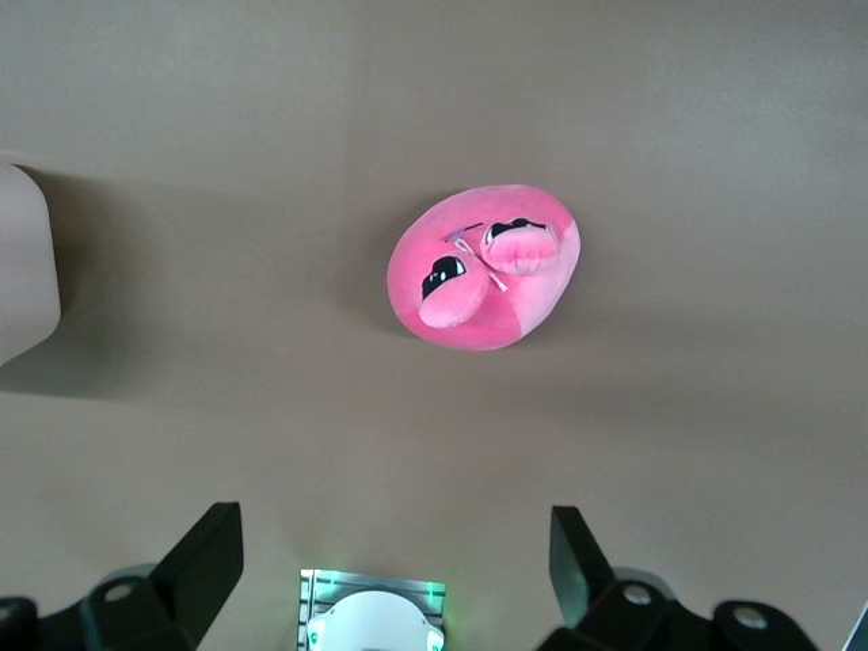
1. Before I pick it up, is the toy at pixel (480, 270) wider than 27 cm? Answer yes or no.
no
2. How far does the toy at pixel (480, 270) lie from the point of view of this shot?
~38.5 cm
